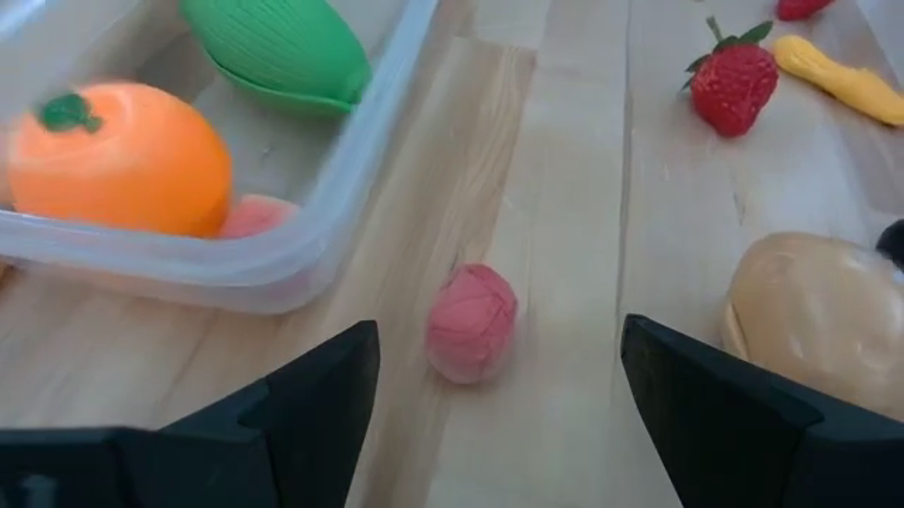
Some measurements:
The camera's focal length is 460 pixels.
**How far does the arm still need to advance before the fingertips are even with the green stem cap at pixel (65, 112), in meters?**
0.027 meters forward.

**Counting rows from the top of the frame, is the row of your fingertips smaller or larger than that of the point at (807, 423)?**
Smaller.

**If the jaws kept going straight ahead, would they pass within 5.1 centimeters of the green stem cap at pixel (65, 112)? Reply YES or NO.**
NO

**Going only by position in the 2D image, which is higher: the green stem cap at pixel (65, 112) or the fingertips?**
The green stem cap at pixel (65, 112).

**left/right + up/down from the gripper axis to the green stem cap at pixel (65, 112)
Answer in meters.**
0.112 meters left and 0.051 meters up.

